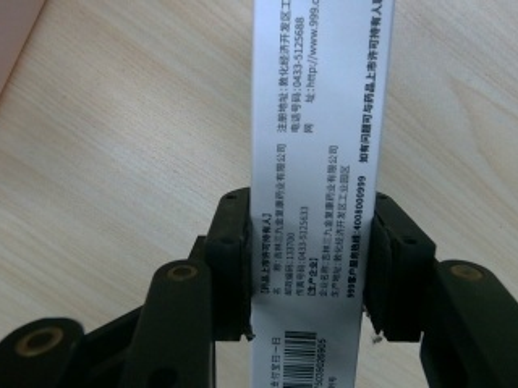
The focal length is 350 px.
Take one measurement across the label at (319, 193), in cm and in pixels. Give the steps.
Real size: about 2.4 cm
Endpoints: (251, 191), (374, 195)
Apparent size = sqrt((374 - 251)^2 + (195 - 191)^2) = 123 px
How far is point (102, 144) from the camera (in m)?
0.17
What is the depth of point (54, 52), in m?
0.16
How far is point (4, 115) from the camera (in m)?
0.17
